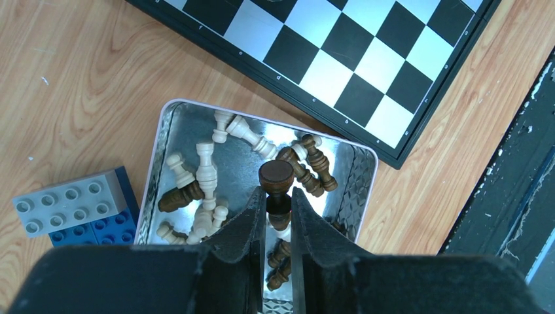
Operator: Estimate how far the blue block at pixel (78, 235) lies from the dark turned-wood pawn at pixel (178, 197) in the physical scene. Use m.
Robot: around 0.082 m
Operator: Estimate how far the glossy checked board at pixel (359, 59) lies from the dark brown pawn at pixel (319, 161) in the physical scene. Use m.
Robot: around 0.095 m
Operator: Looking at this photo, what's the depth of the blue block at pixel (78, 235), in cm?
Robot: around 22.3 cm
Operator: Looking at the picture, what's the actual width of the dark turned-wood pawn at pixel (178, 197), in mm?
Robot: around 18 mm
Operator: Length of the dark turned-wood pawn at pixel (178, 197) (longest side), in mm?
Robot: around 37 mm
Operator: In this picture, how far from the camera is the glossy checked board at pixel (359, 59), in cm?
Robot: around 24.3 cm
